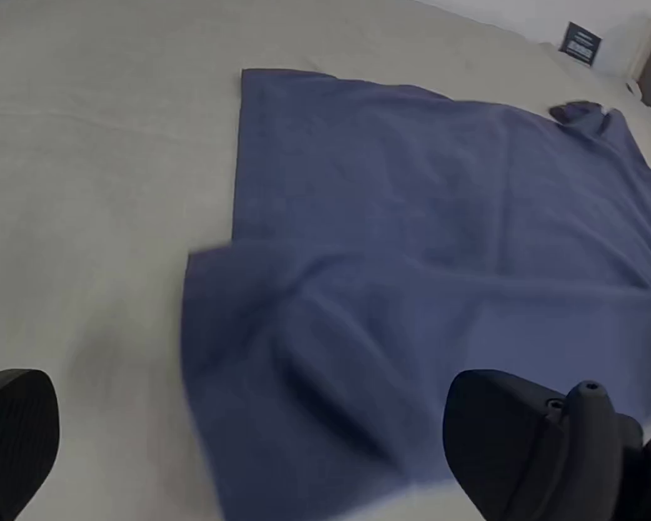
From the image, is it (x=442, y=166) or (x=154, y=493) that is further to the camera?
(x=442, y=166)

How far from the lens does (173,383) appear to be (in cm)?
15.1

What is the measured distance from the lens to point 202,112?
0.26 metres

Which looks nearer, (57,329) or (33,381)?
(33,381)

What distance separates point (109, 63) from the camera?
0.28m

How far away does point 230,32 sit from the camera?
36.0 cm

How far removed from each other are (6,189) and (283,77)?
267 millimetres

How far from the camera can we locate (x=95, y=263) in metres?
0.17

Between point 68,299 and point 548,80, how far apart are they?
0.80m

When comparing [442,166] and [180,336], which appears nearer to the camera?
[180,336]

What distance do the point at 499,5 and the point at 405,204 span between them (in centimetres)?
102.0

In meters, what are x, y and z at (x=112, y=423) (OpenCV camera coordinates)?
(-0.090, 0.078, 0.132)

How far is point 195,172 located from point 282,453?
0.18 m

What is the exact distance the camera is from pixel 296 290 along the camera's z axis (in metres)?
0.19

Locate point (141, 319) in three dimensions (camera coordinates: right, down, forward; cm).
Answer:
(-9.0, 3.3, 16.2)

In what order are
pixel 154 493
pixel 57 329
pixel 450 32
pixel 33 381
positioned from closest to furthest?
pixel 33 381 → pixel 154 493 → pixel 57 329 → pixel 450 32

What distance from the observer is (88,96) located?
0.24m

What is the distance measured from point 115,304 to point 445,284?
19.0cm

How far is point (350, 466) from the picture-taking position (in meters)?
0.15

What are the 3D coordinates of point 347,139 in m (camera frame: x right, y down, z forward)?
(0.019, -0.095, 0.275)

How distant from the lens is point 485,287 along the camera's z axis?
22.5 centimetres

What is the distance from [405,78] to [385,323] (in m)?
0.31

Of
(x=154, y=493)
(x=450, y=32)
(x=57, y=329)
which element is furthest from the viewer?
(x=450, y=32)
